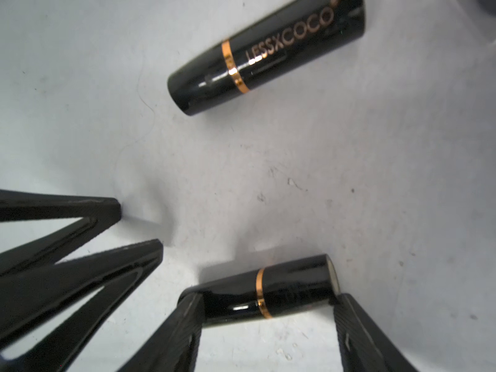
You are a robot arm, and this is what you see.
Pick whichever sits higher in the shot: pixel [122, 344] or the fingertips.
the fingertips
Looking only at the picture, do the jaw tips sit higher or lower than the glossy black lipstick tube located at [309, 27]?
lower
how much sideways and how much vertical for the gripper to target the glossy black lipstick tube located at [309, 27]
14mm to the right; 102mm up
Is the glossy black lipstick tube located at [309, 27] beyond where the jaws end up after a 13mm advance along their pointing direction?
yep
